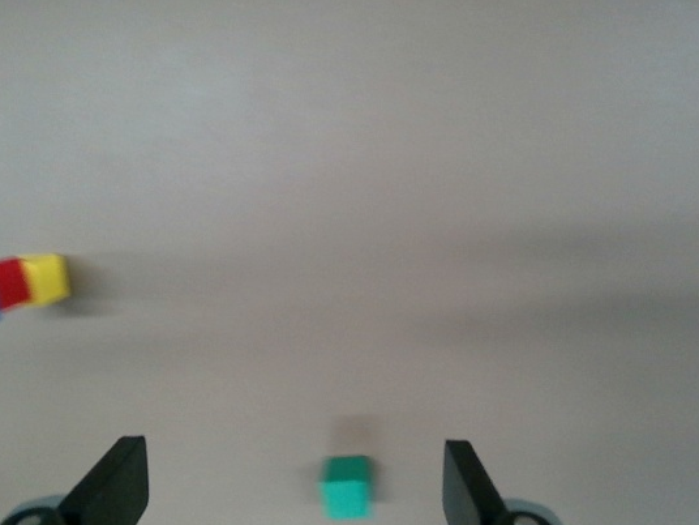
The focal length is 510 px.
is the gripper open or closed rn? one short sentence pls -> The gripper is open.
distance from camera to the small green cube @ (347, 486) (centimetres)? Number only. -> 54.0
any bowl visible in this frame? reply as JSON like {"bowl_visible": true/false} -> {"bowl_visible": false}
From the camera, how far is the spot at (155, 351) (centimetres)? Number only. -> 59.6
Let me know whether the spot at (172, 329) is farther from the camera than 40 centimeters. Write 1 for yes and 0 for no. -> 1
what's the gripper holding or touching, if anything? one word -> Nothing
